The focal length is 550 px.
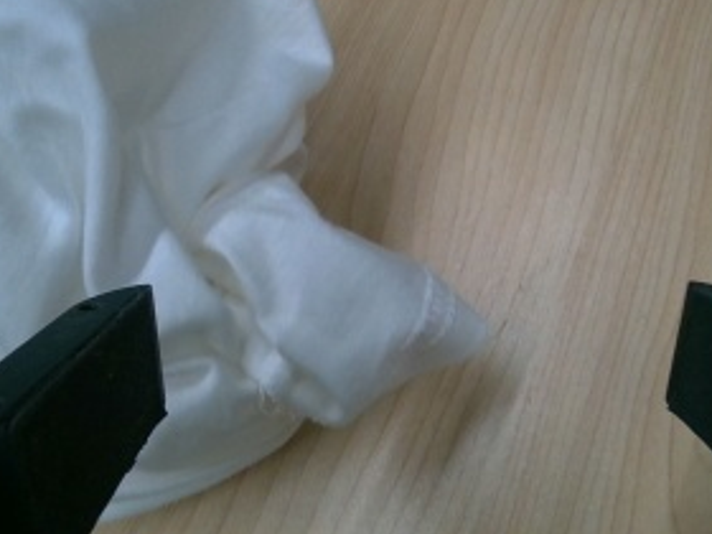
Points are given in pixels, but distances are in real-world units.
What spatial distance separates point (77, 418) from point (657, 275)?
14.9 cm

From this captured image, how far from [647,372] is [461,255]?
0.204ft

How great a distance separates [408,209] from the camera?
0.190 metres

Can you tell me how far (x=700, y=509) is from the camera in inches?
5.18

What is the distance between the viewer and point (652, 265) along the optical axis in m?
0.157

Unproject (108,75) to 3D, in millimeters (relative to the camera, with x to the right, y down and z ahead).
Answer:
(-47, -37, 105)

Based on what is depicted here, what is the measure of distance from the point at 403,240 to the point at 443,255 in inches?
0.60

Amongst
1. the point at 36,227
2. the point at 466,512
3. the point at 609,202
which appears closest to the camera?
the point at 36,227

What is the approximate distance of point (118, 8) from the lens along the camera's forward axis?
109 mm

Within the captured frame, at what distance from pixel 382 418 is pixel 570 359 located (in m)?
0.057

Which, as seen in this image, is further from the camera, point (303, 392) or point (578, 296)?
point (578, 296)

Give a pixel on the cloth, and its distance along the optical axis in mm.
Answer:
(130, 197), 108 mm

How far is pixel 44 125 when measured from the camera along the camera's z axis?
10.1 cm

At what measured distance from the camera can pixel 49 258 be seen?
3.97 inches

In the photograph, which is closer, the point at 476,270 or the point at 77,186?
the point at 77,186

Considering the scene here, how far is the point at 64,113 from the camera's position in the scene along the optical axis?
0.333 ft

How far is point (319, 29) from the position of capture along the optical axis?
162 mm

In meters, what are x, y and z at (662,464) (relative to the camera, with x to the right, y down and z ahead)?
(0.077, 0.050, 0.138)
